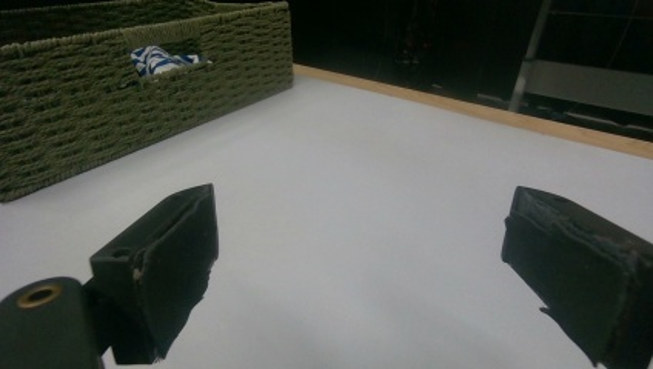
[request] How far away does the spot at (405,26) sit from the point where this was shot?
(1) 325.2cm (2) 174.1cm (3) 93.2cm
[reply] 2
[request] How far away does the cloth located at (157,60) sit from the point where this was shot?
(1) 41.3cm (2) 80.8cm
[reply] 1
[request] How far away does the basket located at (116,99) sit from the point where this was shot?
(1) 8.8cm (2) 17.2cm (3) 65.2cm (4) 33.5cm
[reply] 4
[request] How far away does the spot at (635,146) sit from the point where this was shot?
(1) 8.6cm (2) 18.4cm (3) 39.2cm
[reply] 3
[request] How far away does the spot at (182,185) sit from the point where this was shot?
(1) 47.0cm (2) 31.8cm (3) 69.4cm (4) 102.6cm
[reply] 2
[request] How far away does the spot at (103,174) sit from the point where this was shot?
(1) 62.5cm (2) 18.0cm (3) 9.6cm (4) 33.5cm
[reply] 4
